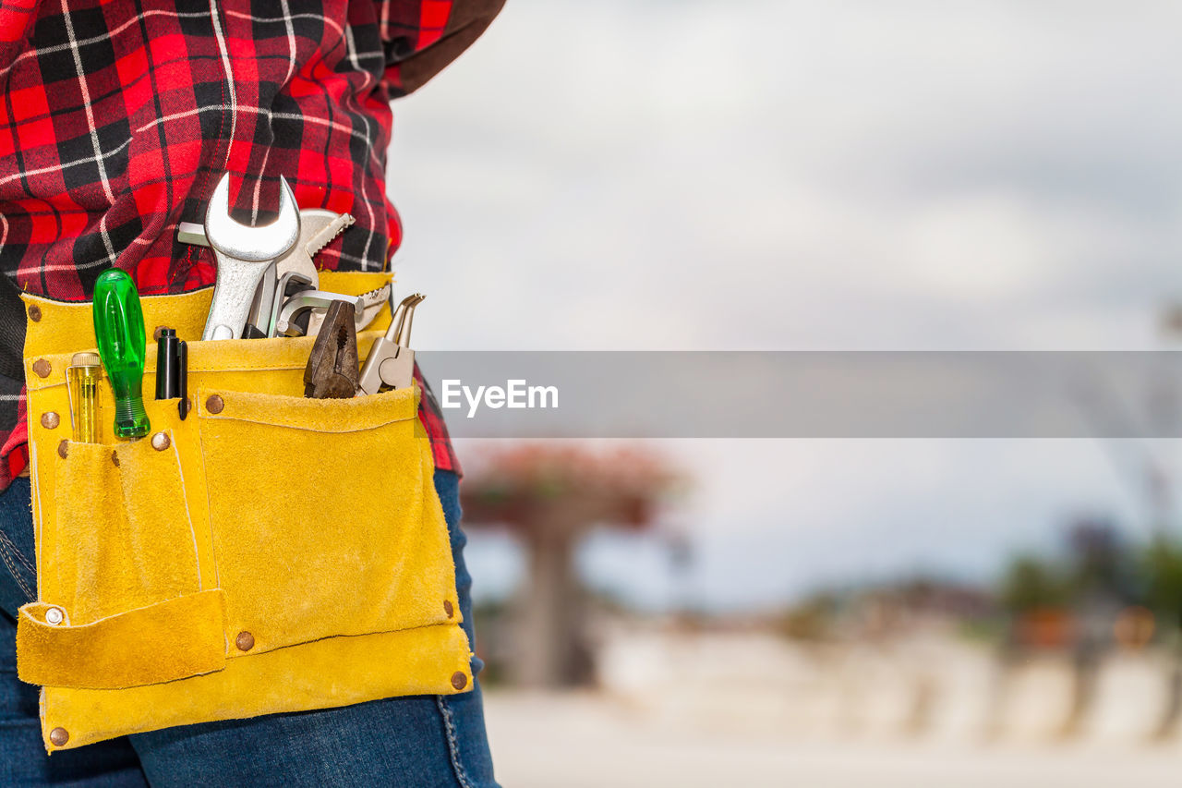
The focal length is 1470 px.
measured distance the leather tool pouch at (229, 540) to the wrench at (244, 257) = 18 centimetres.
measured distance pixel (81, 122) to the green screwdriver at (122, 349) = 20 centimetres.
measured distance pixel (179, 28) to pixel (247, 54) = 5 centimetres.
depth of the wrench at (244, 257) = 94 centimetres.
